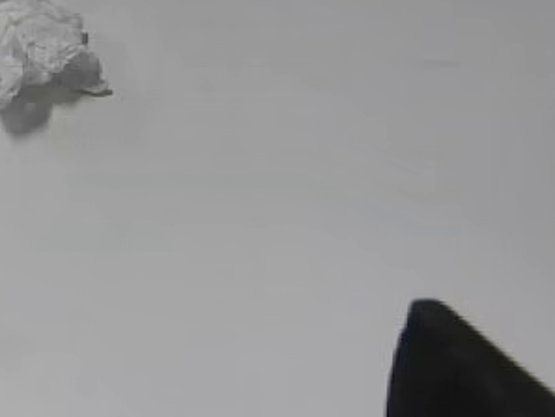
Of the point at x=70, y=348 and the point at x=55, y=85, the lower depth value goes to the point at x=70, y=348.
The distance from the camera to the point at x=518, y=258 is 0.391 meters.
Between the point at x=197, y=40 and the point at x=212, y=345, the one that lies farther from the camera is the point at x=197, y=40.
In this image, the depth of the point at x=481, y=73 is roughly 0.456 meters.
In camera coordinates, the point at x=516, y=34 has a depth of 0.478 meters.
